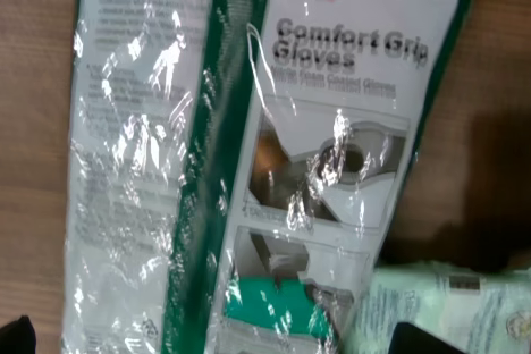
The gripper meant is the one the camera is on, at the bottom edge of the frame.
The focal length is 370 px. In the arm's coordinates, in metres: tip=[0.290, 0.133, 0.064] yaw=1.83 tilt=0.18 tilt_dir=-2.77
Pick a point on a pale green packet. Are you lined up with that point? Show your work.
Pale green packet: at (473, 308)
Going straight down, the gripper lands at: (215, 262)
Offset right in the picture: about 0.099 m
Offset up in the picture: about -0.016 m
Picture right, in the arm's axes = (cos(yaw), sin(yaw)) = (cos(1.83), sin(1.83)) = (-0.256, 0.967)
Picture up, in the arm's axes = (-sin(yaw), cos(yaw)) = (-0.967, -0.256)
Move = offset right * picture right + offset up * picture up = 0.099 * (-0.256, 0.967) + (-0.016) * (-0.967, -0.256) = (-0.010, 0.100) m
Goal = tip + move = (0.290, 0.133) + (-0.010, 0.100) = (0.280, 0.233) m
Length of the move = sqrt((-0.010)^2 + 0.100^2) = 0.100 m
Lined up (within 0.02 m)? 0.100 >= 0.02, so no
